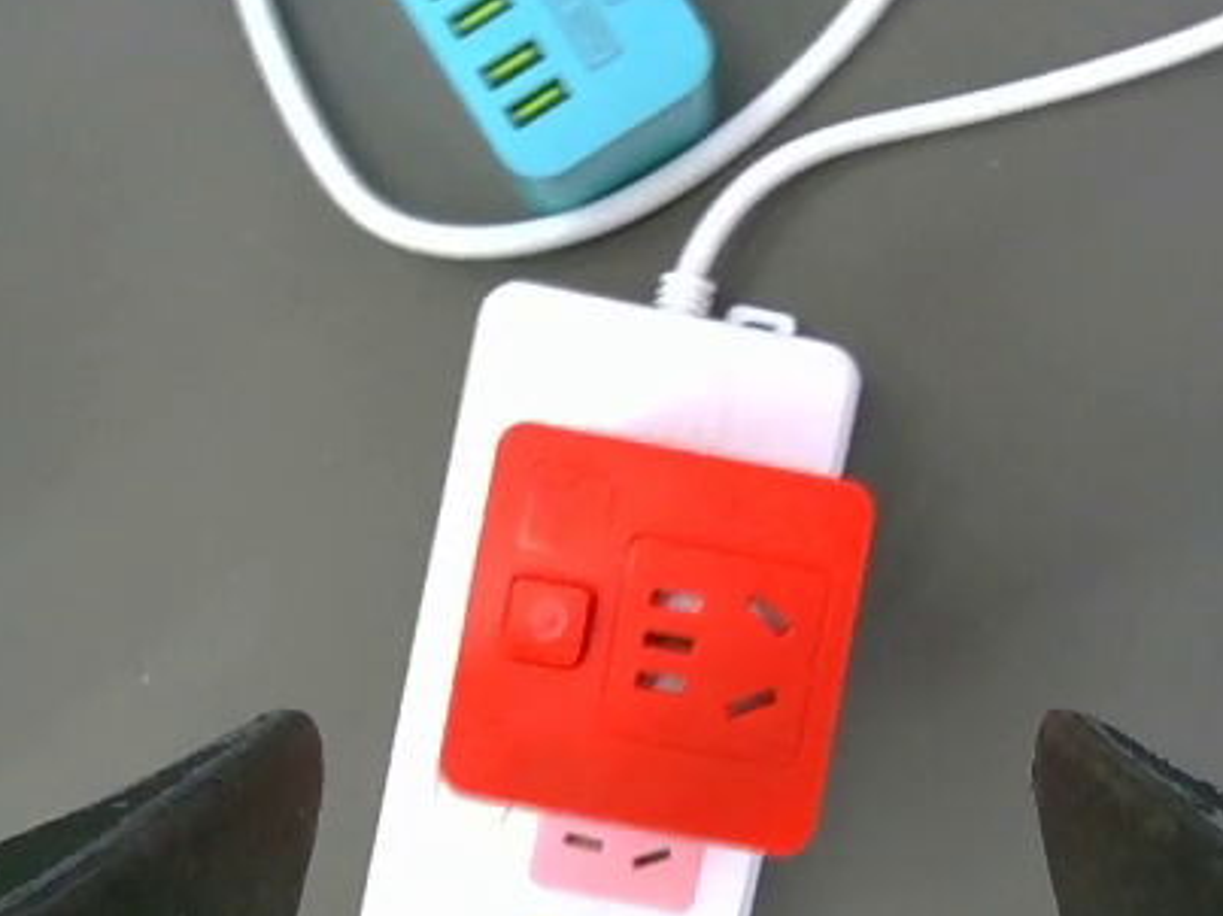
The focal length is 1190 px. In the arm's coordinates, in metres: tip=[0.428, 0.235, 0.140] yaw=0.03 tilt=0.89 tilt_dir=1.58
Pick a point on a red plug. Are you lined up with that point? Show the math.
Red plug: pixel (663, 592)
Spot straight below the gripper: (676, 710)
Offset right in the image ≈ -0.001 m
Offset up in the image ≈ 0.018 m
Image right, in the arm's axes = (cos(yaw), sin(yaw)) = (cos(0.03), sin(0.03)) = (1.000, 0.030)
Image up, in the arm's axes = (-sin(yaw), cos(yaw)) = (-0.030, 1.000)
Move = offset right · image right + offset up · image up = -0.001 · (1.000, 0.030) + 0.018 · (-0.030, 1.000) = (-0.002, 0.018) m
New position = tip + move = (0.428, 0.235) + (-0.002, 0.018) = (0.426, 0.253) m
Length of the move = √((-0.002)² + 0.018²) = 0.018 m
Lined up (within 0.02 m)? 0.018 < 0.02, so yes
